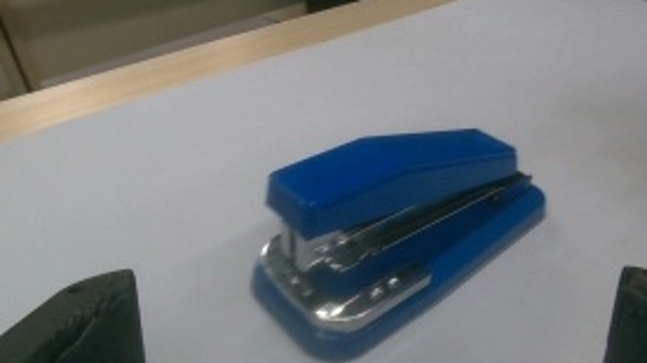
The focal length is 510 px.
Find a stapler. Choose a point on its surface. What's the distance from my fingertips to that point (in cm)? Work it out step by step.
Where the fingertips would meet: at (364, 291), depth ~ 11.4 cm
Stapler: at (402, 207), depth ~ 17.8 cm
Ahead = object depth - fingertip depth = 17.8 - 11.4 = 6.4 cm
Right of the fingertips ~ 1.8 cm
Down from the fingertips ~ -2.5 cm
Distance = sqrt(ahead**2 + right**2 + down**2) = sqrt(6.4**2 + 1.8**2 + (-2.5)**2) = 7.1 cm
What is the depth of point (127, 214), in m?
0.24
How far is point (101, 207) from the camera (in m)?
0.24
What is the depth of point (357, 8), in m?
0.49
